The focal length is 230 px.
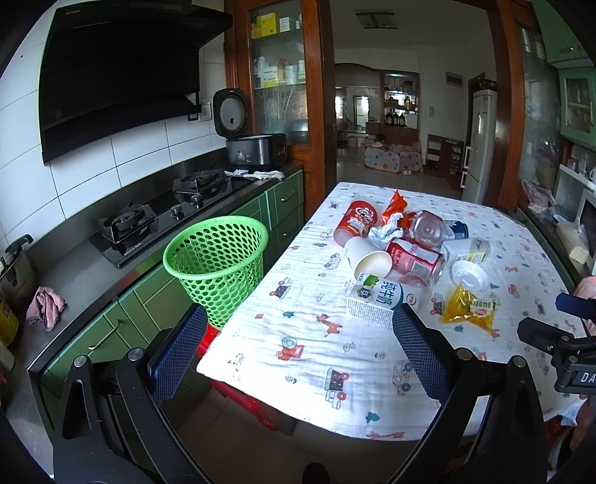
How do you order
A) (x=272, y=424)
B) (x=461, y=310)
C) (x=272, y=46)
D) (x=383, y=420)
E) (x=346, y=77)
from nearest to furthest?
1. (x=383, y=420)
2. (x=461, y=310)
3. (x=272, y=424)
4. (x=272, y=46)
5. (x=346, y=77)

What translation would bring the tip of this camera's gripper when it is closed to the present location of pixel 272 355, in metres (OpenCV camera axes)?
(-0.038, 0.124, 0.157)

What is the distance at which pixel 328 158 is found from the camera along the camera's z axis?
4.423ft

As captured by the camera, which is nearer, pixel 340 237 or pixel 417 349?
pixel 417 349

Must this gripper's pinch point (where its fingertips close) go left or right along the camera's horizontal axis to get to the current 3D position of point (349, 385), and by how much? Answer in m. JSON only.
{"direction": "right", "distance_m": 0.063}

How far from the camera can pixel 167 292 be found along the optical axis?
616mm

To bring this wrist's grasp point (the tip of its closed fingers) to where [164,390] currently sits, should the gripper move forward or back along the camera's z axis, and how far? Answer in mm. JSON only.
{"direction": "back", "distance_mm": 72}

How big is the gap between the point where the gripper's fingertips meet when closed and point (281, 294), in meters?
0.273

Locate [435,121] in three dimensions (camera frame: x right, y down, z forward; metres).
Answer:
(2.570, -2.262, 3.399)

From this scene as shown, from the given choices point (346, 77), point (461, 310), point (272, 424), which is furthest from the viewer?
point (346, 77)

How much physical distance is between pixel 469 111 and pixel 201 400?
515.8cm

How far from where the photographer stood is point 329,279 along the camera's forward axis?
1.382 ft

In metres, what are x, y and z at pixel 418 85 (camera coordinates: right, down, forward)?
(2.405, -3.153, 3.431)

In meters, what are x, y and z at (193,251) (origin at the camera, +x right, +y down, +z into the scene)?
(-0.305, 0.031, 0.611)

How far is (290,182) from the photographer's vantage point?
120.9 cm

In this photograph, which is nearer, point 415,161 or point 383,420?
point 383,420

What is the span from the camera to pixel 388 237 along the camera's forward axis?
0.447m

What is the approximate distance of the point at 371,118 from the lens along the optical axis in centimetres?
454.6

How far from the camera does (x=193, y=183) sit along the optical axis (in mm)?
914

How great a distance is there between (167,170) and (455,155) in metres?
4.461

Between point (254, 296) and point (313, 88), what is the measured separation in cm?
117.4

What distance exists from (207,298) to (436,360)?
1.656 feet

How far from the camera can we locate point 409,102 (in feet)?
12.778

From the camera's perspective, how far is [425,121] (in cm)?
350.9

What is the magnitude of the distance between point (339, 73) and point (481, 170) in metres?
4.299

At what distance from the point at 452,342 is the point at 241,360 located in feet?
1.026

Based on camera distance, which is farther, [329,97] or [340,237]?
[329,97]
